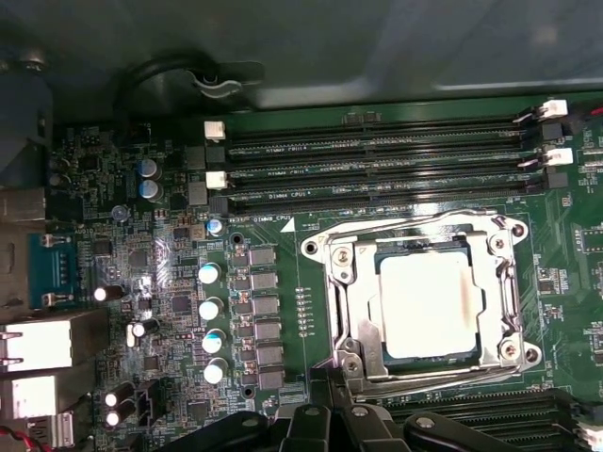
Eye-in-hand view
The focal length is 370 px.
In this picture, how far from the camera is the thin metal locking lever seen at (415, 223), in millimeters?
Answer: 164
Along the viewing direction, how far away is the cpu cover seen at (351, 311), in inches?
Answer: 6.2
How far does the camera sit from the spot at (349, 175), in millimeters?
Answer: 166
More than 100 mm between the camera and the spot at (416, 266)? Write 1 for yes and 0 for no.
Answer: 1
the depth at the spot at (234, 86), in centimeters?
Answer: 14.5
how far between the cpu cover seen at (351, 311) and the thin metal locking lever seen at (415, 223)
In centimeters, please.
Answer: 4.8
